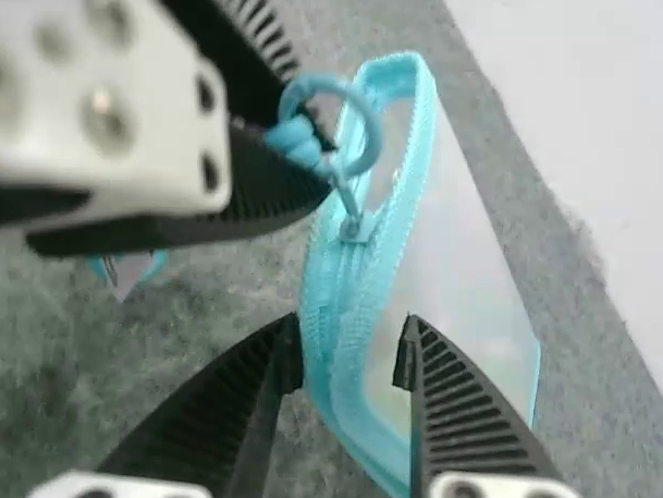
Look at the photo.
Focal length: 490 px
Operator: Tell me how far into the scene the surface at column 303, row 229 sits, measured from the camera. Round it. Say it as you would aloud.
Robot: Twenty-six centimetres.
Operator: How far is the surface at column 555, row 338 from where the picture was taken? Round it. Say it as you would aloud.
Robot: Thirty-four centimetres.
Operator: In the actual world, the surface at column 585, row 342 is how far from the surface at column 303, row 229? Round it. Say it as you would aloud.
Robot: Twenty-four centimetres.
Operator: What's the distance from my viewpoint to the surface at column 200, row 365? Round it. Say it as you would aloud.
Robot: Twenty-one centimetres.
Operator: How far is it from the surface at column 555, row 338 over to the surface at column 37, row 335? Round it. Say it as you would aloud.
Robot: Thirty-one centimetres.
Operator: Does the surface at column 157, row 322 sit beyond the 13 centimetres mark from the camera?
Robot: Yes.
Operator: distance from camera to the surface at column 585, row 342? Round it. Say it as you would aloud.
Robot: Thirty-six centimetres.
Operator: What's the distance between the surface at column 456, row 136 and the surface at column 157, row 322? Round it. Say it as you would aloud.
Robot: Twenty-seven centimetres.
